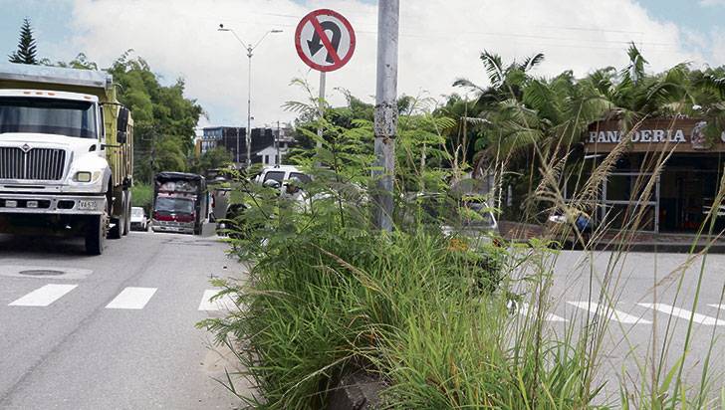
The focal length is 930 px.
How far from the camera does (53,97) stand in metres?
16.9

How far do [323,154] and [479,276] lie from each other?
162 centimetres

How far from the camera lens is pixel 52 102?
17.0 metres

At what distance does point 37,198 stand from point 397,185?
11.0 metres

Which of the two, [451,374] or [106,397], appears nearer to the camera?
[451,374]

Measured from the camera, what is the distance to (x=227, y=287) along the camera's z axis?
6395 mm

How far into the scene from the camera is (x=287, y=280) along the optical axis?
18.6 feet

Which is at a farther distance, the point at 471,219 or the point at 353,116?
the point at 353,116

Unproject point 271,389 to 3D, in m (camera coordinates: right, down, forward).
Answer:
(-0.51, 1.03, 5.16)

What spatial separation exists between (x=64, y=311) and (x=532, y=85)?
22.3 metres

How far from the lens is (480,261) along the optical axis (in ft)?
17.1

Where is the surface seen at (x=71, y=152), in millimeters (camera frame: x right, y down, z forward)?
(-5035, -904, 16016)

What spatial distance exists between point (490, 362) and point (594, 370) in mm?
441

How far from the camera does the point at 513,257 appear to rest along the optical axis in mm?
4773

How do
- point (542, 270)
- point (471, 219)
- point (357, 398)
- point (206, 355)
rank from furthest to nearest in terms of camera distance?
point (206, 355)
point (471, 219)
point (357, 398)
point (542, 270)

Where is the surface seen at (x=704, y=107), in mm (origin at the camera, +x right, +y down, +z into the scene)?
(10637, -3019, 28812)

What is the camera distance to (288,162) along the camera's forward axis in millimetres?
7043

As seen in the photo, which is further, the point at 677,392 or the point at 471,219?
the point at 471,219

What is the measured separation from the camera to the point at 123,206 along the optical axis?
2200cm

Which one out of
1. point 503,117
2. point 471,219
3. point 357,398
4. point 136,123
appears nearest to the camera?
point 357,398

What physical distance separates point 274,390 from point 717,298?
36.9 feet

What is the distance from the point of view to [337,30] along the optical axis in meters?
9.52

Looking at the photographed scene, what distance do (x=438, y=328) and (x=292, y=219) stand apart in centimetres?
212
